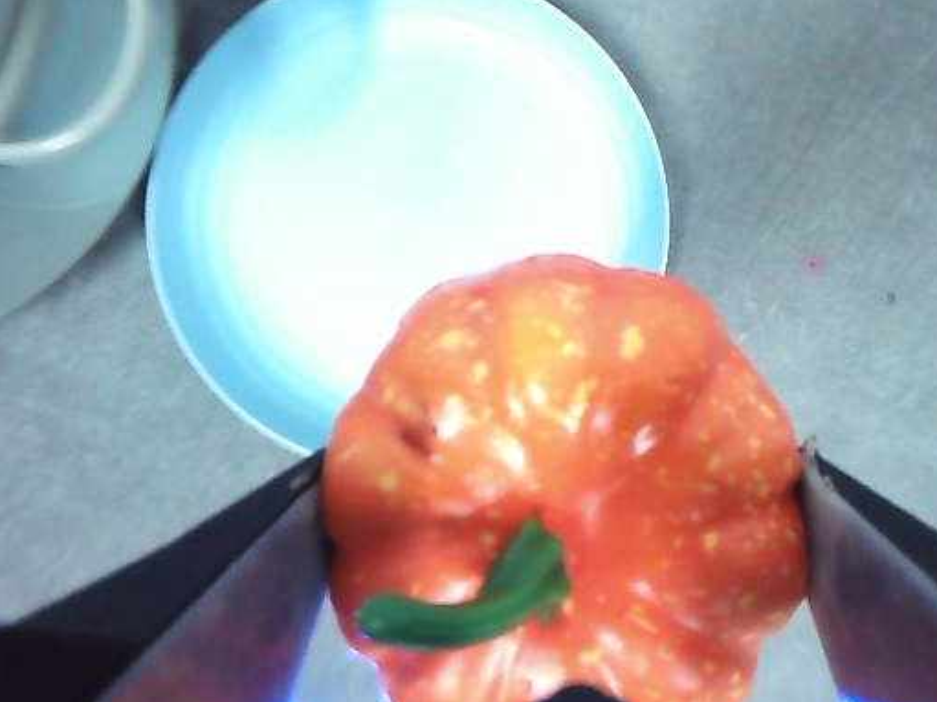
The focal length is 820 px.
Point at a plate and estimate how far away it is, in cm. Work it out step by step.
Position in the image: (402, 127)
Endpoints: (157, 293), (610, 58)
Size in the image = sqrt((610 - 157)**2 + (293 - 58)**2) = 510 px
Actual size ~ 19.8 cm
Depth = focal length * actual size / size in the image = 820 * 19.8 / 510 = 31.8 cm
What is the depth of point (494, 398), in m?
0.114
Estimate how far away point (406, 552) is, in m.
0.113
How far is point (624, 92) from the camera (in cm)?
33.0
